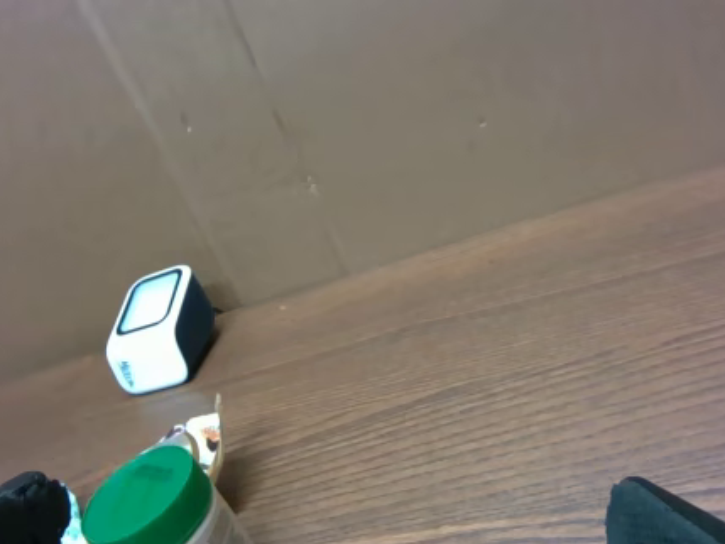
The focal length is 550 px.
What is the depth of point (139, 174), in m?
0.636
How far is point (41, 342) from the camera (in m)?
0.788
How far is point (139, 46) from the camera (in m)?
0.563
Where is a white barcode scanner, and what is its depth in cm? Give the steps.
Location: (161, 335)
Edge pixels: (107, 348), (213, 312)
Span in pixels = √((213 − 107)² + (348 − 312)²) = 112 px
Real span ≈ 12.4 cm
Depth = focal length × real span ÷ span in pixels = 550 × 12.4 ÷ 112 = 60.9 cm
